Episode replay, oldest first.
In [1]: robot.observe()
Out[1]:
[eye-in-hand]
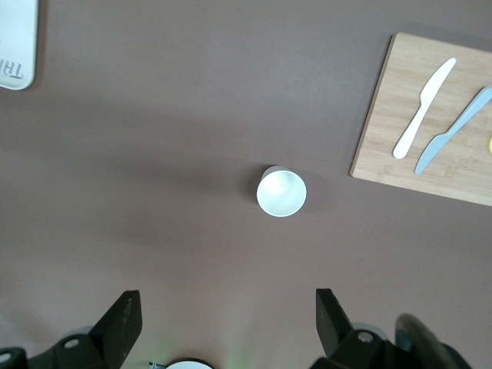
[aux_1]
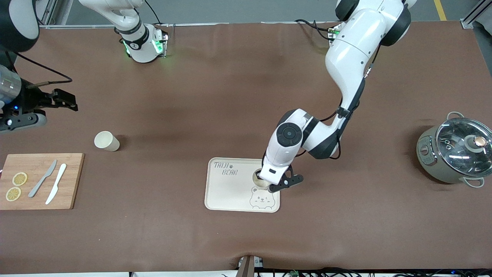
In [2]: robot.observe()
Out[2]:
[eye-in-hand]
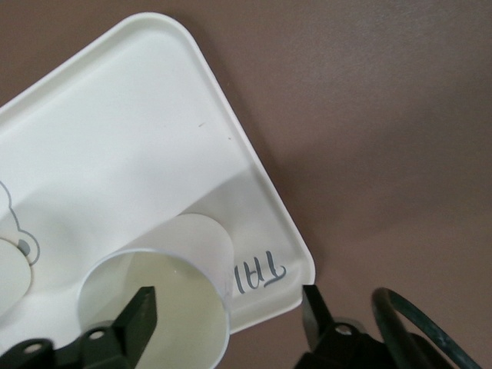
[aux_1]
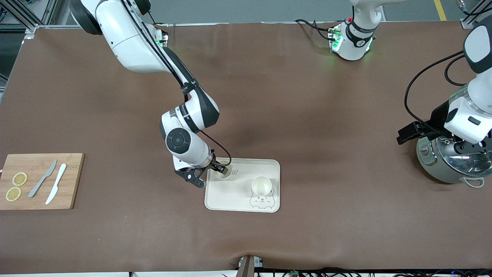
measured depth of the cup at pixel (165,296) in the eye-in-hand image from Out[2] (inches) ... 7.9
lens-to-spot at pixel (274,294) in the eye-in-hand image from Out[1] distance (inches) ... 24.1
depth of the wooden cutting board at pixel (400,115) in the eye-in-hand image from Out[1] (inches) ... 19.4
